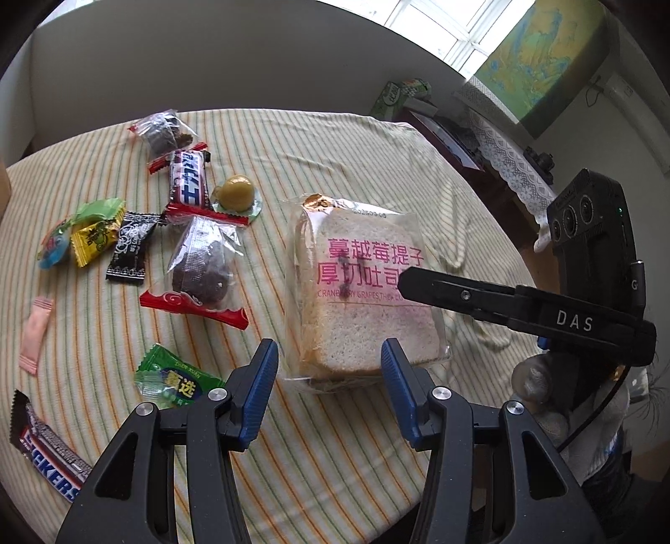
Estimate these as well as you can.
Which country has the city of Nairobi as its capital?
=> Nairobi is the capital of Kenya.
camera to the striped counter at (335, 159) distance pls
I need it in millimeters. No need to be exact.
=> 257 mm
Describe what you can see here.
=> Two grippers, one of them marked DAS, are over a table with a striped cloth that holds a wrapped piece of bread and an assortment of packaged sweets and snacks.
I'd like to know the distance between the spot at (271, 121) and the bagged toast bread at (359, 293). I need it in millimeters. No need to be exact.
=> 241 mm
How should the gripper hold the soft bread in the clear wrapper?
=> Gently, without squashing it.
